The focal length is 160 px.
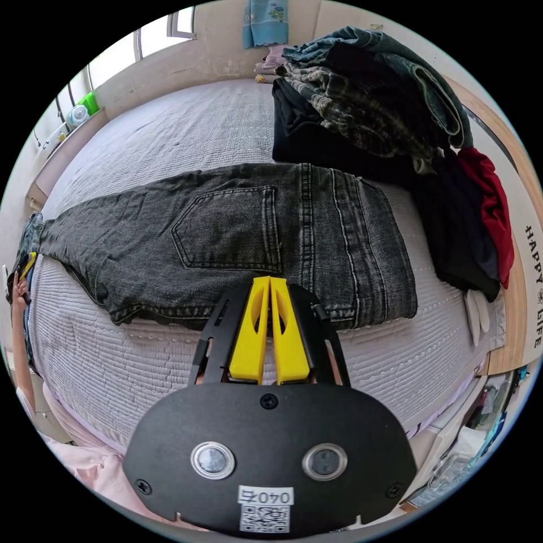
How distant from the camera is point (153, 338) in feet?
0.497

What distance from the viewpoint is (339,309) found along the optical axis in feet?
0.514

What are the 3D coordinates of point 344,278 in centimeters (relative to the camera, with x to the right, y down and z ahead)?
(7.8, 0.1, 16.6)

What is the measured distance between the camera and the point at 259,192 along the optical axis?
0.636ft

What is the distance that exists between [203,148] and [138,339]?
40.0cm

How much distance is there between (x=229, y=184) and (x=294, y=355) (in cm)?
22.6

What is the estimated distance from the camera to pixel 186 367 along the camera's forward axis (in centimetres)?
14.7

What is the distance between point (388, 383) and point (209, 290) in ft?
0.867

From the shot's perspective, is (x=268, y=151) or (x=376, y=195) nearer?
(x=376, y=195)

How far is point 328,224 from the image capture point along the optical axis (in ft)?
0.613

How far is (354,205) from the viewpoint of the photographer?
0.186 m

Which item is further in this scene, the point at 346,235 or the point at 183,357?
the point at 346,235

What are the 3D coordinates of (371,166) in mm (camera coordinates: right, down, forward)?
(193, -220, 231)

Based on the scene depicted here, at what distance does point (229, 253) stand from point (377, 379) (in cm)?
25.0

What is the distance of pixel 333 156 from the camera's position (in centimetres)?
23.3

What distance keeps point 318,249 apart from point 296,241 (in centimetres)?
2.8

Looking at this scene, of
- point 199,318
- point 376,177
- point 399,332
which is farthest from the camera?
point 376,177

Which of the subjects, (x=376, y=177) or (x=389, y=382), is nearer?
(x=389, y=382)

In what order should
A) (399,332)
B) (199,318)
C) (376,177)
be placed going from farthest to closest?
1. (376,177)
2. (399,332)
3. (199,318)

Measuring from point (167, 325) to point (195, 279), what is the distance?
0.227ft

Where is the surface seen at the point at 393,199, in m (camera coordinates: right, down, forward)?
(0.256, -0.165, 0.256)

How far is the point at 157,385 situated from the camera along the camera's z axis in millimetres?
135

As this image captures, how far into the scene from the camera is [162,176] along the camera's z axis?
246 mm
